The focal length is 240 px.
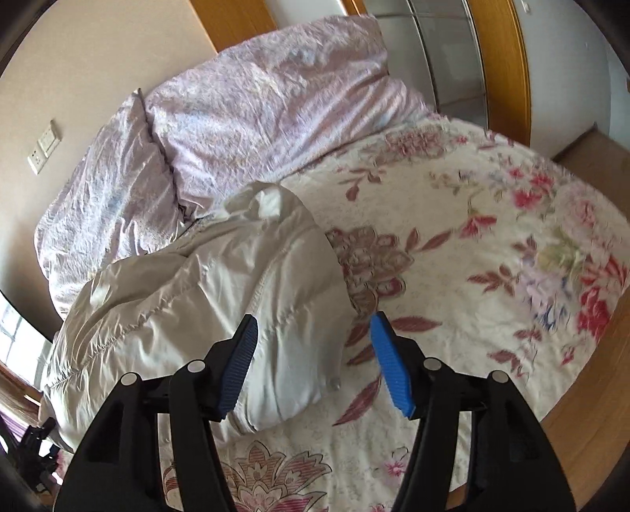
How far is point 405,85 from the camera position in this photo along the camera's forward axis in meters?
0.417

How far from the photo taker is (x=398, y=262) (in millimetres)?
222

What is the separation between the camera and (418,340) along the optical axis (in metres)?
0.167

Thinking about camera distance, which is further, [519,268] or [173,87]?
[173,87]

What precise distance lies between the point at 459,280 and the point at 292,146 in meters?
0.369

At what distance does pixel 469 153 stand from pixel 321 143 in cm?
26.6

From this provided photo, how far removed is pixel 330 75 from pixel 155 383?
1.718ft

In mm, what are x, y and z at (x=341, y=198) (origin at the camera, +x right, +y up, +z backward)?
(36, 80, -328)

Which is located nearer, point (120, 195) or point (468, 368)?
point (468, 368)

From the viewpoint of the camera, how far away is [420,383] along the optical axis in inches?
2.64

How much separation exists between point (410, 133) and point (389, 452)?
1.600 ft

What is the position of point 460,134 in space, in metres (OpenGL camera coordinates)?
(0.271, 0.227, -0.354)

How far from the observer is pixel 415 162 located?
33.1 centimetres

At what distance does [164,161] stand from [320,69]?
0.381 metres

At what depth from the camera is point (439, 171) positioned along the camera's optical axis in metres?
0.297

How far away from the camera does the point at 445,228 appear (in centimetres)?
22.8

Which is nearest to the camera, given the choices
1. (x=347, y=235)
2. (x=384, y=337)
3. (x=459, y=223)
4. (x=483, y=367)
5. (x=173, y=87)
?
(x=384, y=337)

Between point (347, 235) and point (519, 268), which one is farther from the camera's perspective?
point (347, 235)

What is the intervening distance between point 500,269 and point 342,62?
0.498m

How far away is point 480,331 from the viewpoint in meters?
0.149

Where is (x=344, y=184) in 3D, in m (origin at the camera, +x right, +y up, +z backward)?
(0.044, 0.108, -0.352)

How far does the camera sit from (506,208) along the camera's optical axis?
0.698 feet

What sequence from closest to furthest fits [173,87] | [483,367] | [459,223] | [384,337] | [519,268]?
[384,337]
[483,367]
[519,268]
[459,223]
[173,87]
